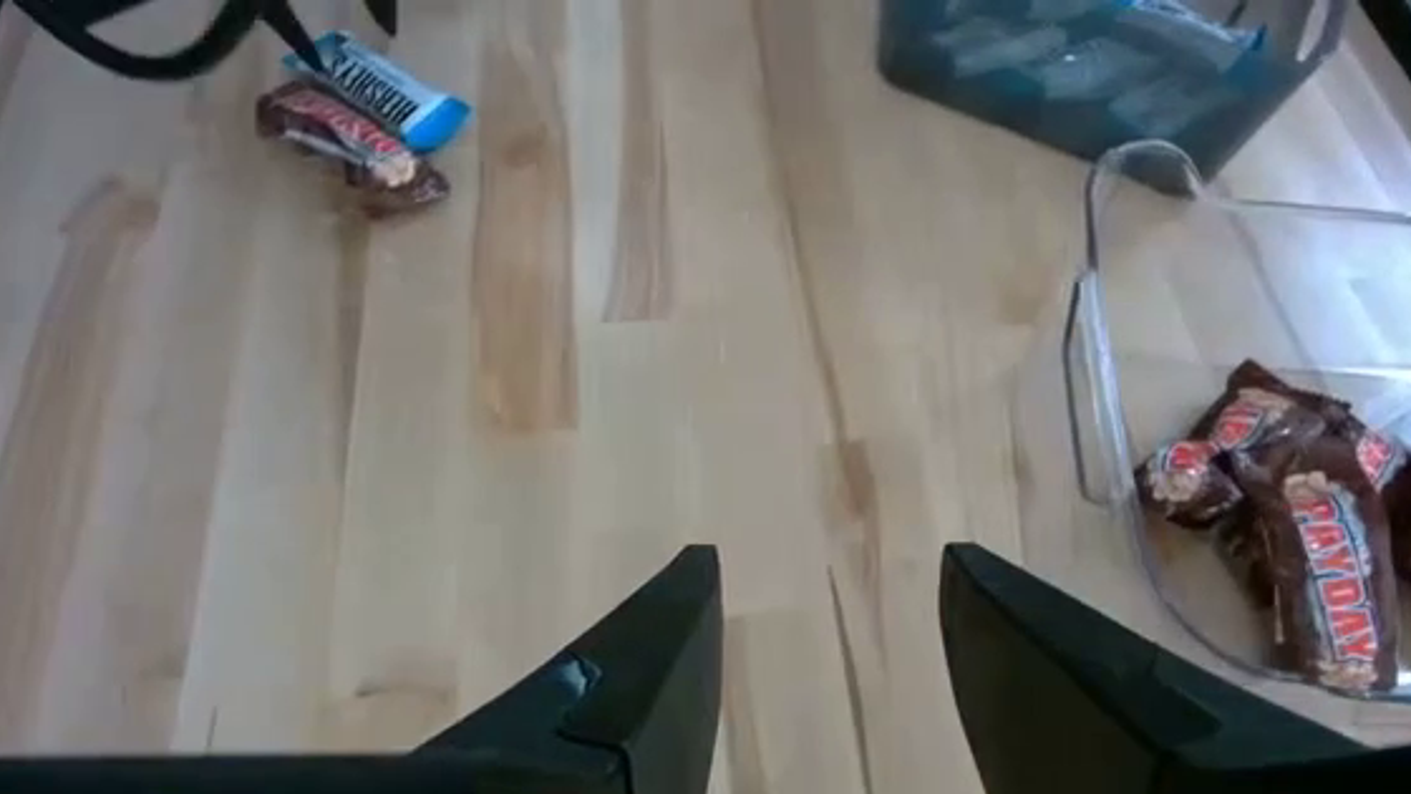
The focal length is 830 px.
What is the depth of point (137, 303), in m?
0.332
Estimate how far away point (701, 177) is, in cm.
38.0
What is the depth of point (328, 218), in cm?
35.7
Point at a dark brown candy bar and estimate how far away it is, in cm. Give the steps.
Pixel: (306, 117)
Opposite edges: (269, 94), (424, 203)
Apparent size = sqrt((424 - 269)^2 + (203 - 94)^2) = 189 px
Real size: about 8.6 cm
Depth = focal length * real size / apparent size = 830 * 8.6 / 189 = 37.8 cm
